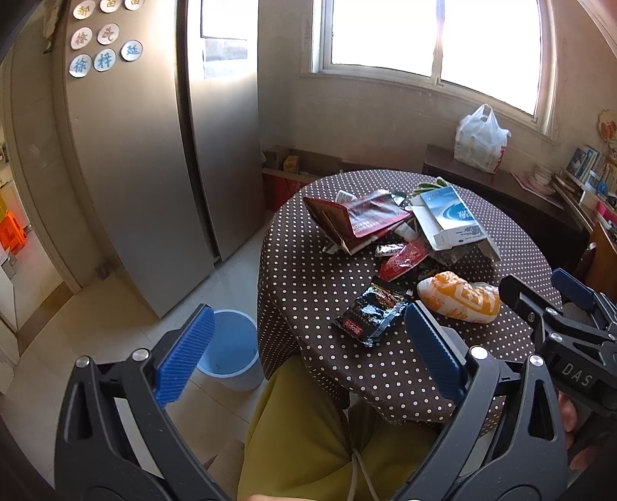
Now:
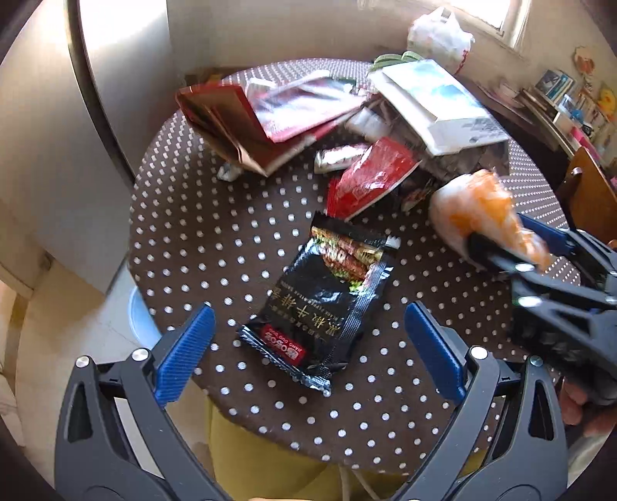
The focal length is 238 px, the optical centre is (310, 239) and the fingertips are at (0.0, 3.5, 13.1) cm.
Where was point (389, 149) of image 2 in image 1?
[414, 247]
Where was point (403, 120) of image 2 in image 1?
[422, 231]
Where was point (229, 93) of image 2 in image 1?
[337, 207]
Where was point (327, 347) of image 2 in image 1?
[371, 330]
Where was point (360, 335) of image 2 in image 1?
[388, 331]
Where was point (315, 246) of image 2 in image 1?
[372, 289]
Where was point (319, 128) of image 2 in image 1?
[380, 231]
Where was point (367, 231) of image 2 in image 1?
[398, 287]
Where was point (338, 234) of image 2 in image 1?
[383, 286]
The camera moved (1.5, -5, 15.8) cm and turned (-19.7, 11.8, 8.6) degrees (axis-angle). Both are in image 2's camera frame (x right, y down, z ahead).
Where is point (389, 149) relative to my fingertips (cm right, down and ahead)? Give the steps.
Same point in image 1: (414, 247)
Lens distortion: too large to triangulate
Depth ≈ 15.6 cm
Right of the camera ≈ 5.7 cm
Down from the camera ≈ -6.5 cm
Offset = (right, down, depth) - fingertips = (5.7, -6.5, 15.6) - (0.0, 3.5, 13.1) = (5.7, -10.0, 2.5) cm
Between the fingers? no
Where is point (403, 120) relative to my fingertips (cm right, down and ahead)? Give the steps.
Same point in image 1: (422, 231)
Lens distortion: too large to triangulate
Depth ≈ 15.9 cm
Right of the camera ≈ 7.3 cm
Down from the camera ≈ -9.3 cm
Offset = (right, down, depth) - fingertips = (7.3, -9.3, 15.9) - (0.0, 3.5, 13.1) = (7.3, -12.8, 2.8) cm
Between the fingers? no
